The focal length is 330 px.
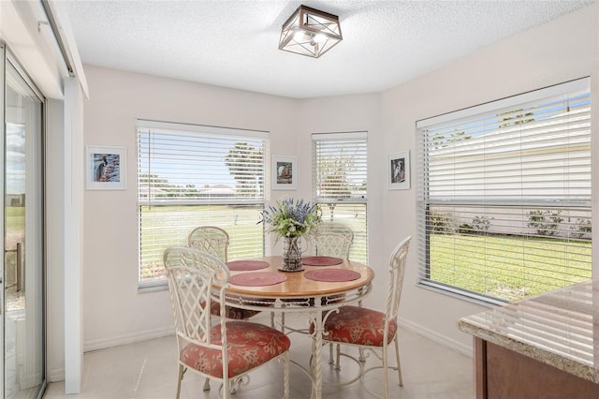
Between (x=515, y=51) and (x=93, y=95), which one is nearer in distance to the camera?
(x=515, y=51)

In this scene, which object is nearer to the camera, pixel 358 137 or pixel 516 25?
pixel 516 25

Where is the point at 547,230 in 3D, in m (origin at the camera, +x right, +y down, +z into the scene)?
(1.76, 0.22, 2.38)

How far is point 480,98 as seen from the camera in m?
2.77

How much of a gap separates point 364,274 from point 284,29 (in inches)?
70.1

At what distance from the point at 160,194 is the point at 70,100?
4.00 feet

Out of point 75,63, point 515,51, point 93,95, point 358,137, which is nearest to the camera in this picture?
point 75,63

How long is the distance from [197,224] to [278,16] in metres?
2.15

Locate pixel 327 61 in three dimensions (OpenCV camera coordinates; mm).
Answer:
(243, -1215, 2943)

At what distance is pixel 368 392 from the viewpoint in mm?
2289

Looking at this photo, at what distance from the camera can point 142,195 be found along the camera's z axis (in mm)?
3223

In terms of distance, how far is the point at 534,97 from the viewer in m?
2.40

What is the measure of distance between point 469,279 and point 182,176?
2.88 m

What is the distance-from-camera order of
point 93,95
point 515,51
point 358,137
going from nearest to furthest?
point 515,51 → point 93,95 → point 358,137

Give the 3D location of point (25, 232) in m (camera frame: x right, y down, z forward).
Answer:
(-1.64, 0.20, 2.01)

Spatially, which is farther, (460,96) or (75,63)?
(460,96)

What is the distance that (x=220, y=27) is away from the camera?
2.35 meters

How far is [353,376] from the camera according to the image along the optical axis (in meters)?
2.52

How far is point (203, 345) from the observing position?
178 cm

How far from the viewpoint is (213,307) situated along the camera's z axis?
101 inches

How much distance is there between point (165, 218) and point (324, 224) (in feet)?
5.66

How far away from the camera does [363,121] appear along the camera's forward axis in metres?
3.82

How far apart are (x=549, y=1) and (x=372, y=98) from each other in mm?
1874
